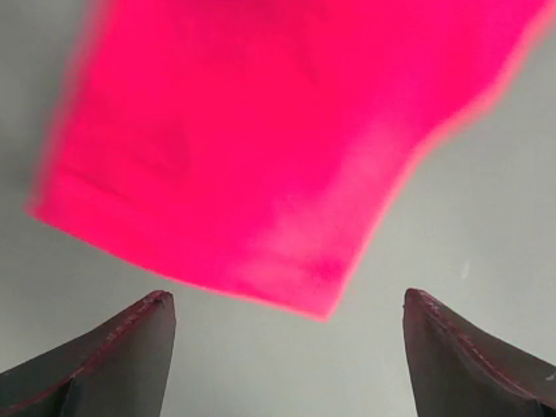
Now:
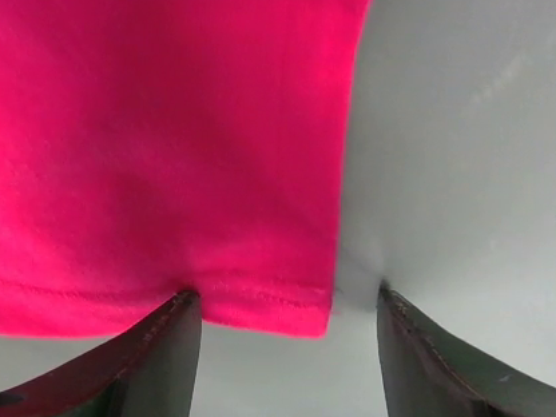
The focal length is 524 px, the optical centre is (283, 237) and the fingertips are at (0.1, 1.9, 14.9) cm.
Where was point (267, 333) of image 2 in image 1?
[287, 309]
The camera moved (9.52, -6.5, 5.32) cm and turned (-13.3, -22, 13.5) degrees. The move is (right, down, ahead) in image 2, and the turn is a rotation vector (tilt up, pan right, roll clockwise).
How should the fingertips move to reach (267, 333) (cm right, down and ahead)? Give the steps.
In image 1: (287, 309)
Lens distortion: small
With the camera's turn undone = (287, 309) rotated by (13.3, 22, -13.5) degrees = (502, 159)
Shift in x = 502 - 267 = 235 px
Pixels from centre = 502 - 283 = 219 px
Depth = (focal length · move right - pixels from centre · move ahead) / shift = (524 · 9.52 - 219 · 5.32) / 235 = (4988.48 - 1165.08) / 235 = 3823.4 / 235 = 16.3 cm
Right of the camera = (x - centre x) · depth / focal length = (267 - 283) · 16.3 / 524 = -0.5 cm
Down from the camera = (y - centre y) · depth / focal length = (333 - 237) · 16.3 / 524 = 3.0 cm
Offset = (right, down, depth) - fingertips = (-0.5, 3.0, 16.3) - (0.1, 1.9, 14.9) = (-0.6, 1.1, 1.4) cm
Would the fingertips close on that exact spot? maybe
